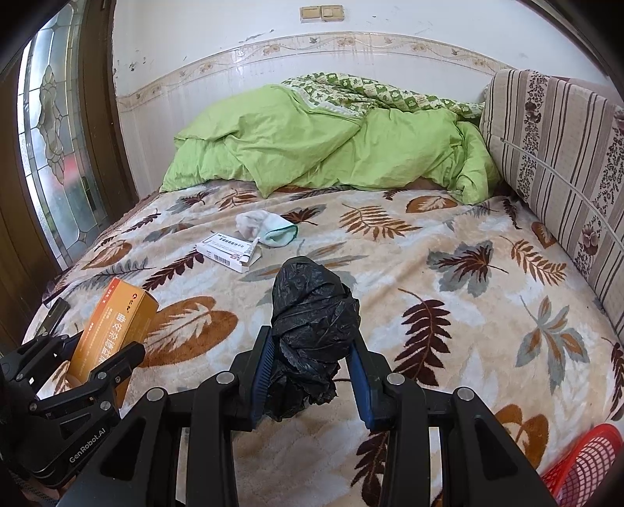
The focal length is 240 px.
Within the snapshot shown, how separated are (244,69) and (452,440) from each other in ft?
3.72

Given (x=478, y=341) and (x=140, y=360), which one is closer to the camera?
(x=140, y=360)

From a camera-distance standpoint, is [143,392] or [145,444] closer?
[145,444]

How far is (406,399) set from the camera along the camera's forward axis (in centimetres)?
6.6

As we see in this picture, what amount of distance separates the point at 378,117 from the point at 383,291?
1.902ft

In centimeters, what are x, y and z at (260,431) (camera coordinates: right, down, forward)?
(-3.8, 13.1, 15.9)

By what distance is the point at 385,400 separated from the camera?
2.73 inches

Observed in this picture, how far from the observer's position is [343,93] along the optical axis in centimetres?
65.3

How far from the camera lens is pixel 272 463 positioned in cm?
13.9

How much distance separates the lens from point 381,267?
0.32m

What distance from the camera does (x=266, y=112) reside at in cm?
56.3

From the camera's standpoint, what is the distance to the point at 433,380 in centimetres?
17.5

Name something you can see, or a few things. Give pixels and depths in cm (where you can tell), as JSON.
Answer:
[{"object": "crumpled tissue", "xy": [253, 222], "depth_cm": 38.8}, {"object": "white carton", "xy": [228, 251], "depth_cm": 36.3}, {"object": "red mesh basket", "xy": [585, 460]}, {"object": "crumpled black plastic bag", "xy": [312, 328], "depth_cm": 10.1}]

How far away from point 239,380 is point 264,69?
41.79 inches

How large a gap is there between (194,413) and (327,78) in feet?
3.10

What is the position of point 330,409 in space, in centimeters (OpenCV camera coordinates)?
(1.8, 11.4, 17.1)

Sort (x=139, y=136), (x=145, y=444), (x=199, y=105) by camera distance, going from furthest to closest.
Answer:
1. (x=139, y=136)
2. (x=199, y=105)
3. (x=145, y=444)

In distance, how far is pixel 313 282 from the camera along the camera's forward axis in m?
0.11
